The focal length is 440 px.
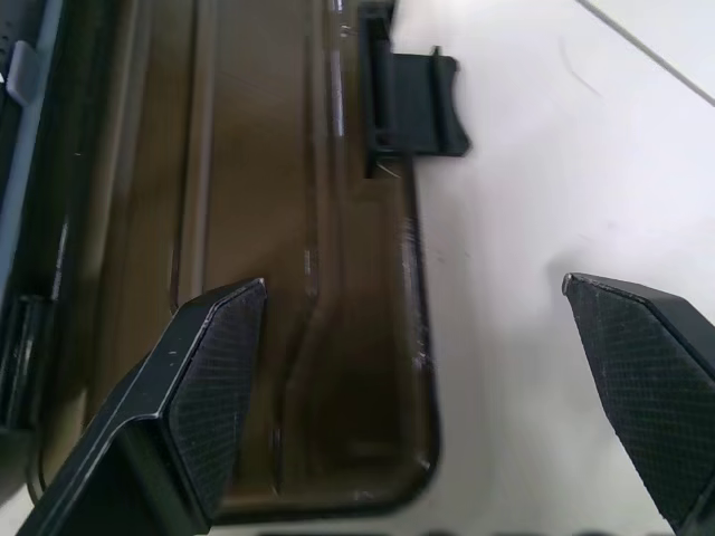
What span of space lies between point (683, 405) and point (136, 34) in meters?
0.149

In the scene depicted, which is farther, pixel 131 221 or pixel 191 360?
pixel 131 221

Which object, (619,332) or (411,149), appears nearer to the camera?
(619,332)

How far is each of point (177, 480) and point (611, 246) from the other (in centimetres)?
11.4

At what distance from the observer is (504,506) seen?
0.296 ft

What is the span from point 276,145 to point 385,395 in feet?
0.220

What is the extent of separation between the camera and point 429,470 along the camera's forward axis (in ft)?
0.293

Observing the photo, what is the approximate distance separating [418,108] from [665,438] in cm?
9.4

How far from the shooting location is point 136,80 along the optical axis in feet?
0.381

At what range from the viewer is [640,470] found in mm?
74

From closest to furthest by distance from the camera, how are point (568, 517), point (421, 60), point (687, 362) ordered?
1. point (687, 362)
2. point (568, 517)
3. point (421, 60)

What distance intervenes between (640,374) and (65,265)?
0.118m

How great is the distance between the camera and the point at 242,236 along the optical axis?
103mm

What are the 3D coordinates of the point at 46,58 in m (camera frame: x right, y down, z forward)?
(-0.076, -0.051, 0.107)

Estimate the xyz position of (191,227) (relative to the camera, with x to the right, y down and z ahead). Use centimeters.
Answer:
(-3.9, -0.9, 10.4)

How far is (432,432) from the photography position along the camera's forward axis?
92mm

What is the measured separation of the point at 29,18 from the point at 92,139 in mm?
34

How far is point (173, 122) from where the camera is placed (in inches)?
4.46

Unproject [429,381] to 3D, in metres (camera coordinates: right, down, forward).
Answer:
(0.016, 0.025, 0.097)

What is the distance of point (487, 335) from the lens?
0.340 feet

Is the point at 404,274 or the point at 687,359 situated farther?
the point at 404,274

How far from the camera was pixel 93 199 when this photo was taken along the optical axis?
0.106 meters

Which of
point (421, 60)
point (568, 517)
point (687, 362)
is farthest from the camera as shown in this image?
point (421, 60)
